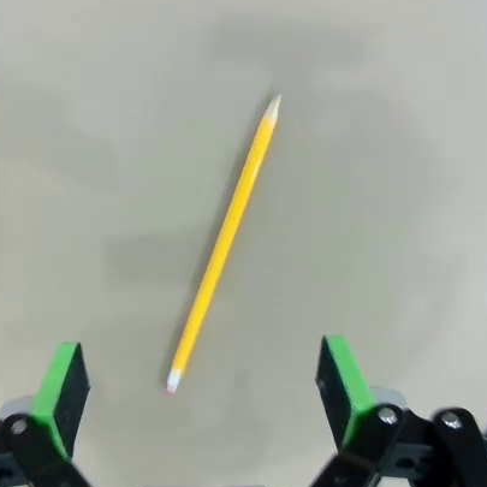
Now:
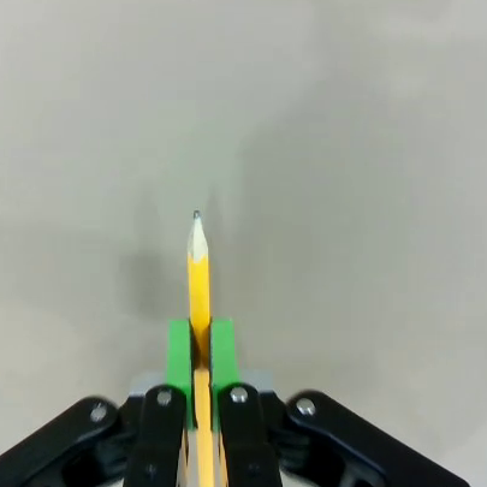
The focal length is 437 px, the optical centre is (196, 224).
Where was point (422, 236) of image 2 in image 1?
[396, 176]
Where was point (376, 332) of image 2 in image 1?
[347, 243]
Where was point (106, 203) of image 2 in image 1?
[194, 72]
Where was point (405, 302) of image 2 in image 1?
[373, 224]
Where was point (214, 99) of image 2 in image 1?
[298, 30]
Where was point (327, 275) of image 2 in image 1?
[328, 182]
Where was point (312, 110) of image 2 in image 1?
[354, 62]
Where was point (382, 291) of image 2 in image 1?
[360, 209]
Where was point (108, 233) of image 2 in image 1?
[185, 96]
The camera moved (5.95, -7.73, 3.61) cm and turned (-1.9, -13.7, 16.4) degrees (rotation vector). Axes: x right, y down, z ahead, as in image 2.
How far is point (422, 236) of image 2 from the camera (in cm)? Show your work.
Same point in image 1: (396, 176)
Lens distortion: too large to triangulate
Estimated depth ~ 16.0 cm
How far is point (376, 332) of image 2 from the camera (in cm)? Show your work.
Same point in image 1: (347, 243)
Lens distortion: too large to triangulate
Estimated depth ~ 17.8 cm
